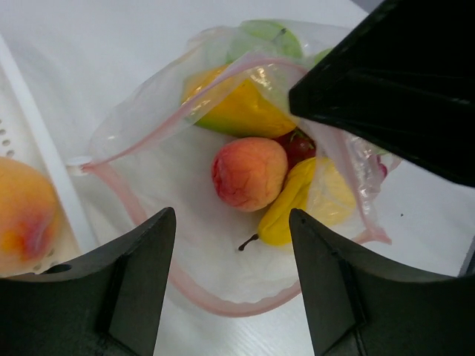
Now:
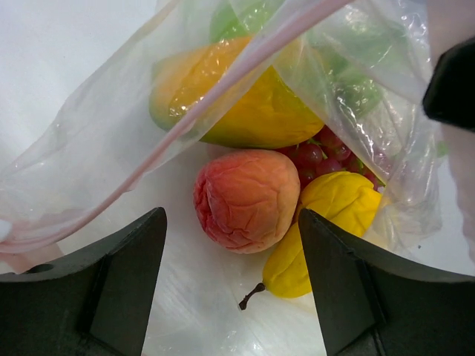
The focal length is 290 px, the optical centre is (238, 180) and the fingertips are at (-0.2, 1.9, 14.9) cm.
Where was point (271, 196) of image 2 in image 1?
[260, 165]
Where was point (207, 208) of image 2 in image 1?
[219, 178]
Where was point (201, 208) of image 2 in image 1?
[216, 180]
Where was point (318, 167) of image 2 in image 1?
[305, 155]
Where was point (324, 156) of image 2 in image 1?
[311, 147]
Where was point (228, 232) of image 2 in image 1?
[232, 192]
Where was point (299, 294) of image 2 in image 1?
[282, 242]
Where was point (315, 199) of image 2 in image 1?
[295, 174]
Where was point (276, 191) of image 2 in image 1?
[264, 163]
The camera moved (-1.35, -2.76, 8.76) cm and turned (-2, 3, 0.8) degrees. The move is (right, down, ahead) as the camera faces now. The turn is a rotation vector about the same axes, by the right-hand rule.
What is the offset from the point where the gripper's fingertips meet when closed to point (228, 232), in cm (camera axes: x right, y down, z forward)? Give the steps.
In image 1: (232, 192)
Lens distortion: small
With the camera's turn undone = (232, 192) rotated by (2, -3, -0.8) degrees = (217, 182)
Shift in y = 182 - 232 = -50 px
Pixels from centre = 182 - 180 = 2 px
Depth = (focal length × move down - pixels from centre × move ahead) / shift = (290 × (-2.76) - 2 × 8.76) / (-50) = (-800.4 - 17.52) / (-50) = -817.92 / (-50) = 16.4 cm
Right of the camera = (x - centre x) × depth / focal length = (228 - 238) × 16.4 / 290 = -0.6 cm
Down from the camera = (y - centre y) × depth / focal length = (232 - 180) × 16.4 / 290 = 2.9 cm
Offset = (right, down, depth) - fingertips = (-0.6, 2.9, 16.4) - (-0.2, 1.9, 14.9) = (-0.4, 1.0, 1.5) cm
Would closing now pinch that exact spot? maybe
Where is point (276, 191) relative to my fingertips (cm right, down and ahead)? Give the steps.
In image 1: (264, 163)
Lens distortion: small
With the camera's turn undone = (264, 163) rotated by (2, -3, -0.8) degrees = (248, 153)
Shift in y = 153 - 191 = -38 px
Pixels from centre = 153 - 180 = -27 px
Depth = (focal length × move down - pixels from centre × move ahead) / shift = (290 × (-2.76) - (-27) × 8.76) / (-38) = (-800.4 - (-236.52)) / (-38) = -563.88 / (-38) = 14.8 cm
Right of the camera = (x - centre x) × depth / focal length = (276 - 238) × 14.8 / 290 = 1.9 cm
Down from the camera = (y - centre y) × depth / focal length = (191 - 180) × 14.8 / 290 = 0.6 cm
Offset = (right, down, depth) - fingertips = (1.9, 0.6, 14.8) - (-0.2, 1.9, 14.9) = (2.1, -1.3, -0.1) cm
Would closing now pinch that exact spot? maybe
